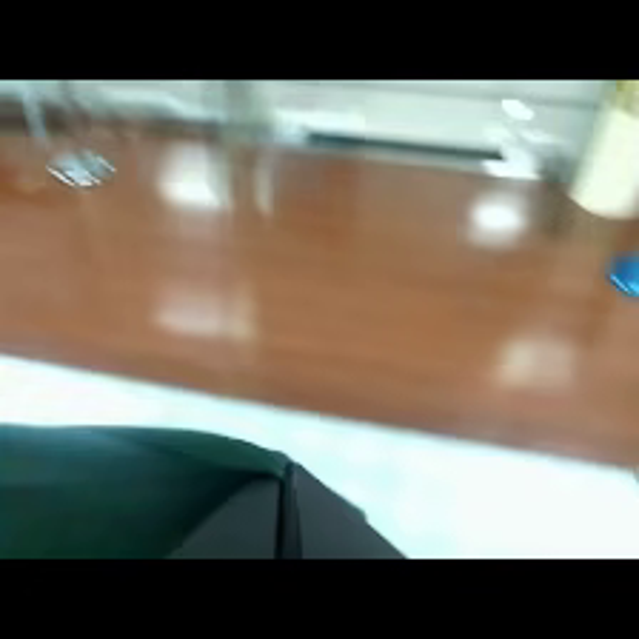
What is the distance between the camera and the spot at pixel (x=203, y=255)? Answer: Depth: 111.0 centimeters.
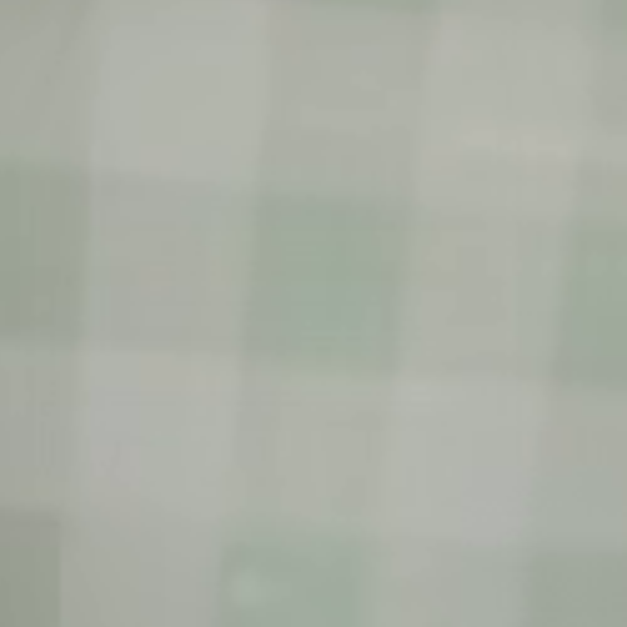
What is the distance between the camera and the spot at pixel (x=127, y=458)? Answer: Depth: 29.6 centimeters.
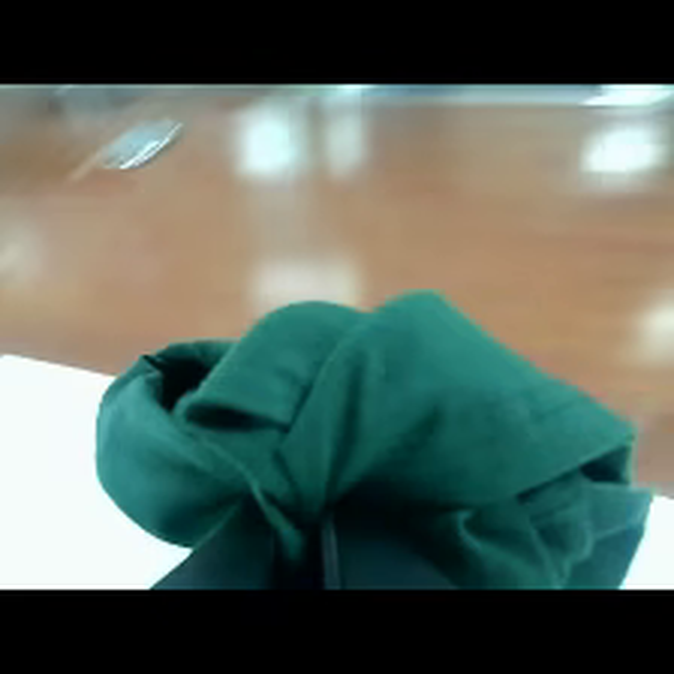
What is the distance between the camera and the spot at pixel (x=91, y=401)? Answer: Depth: 87.5 centimeters.
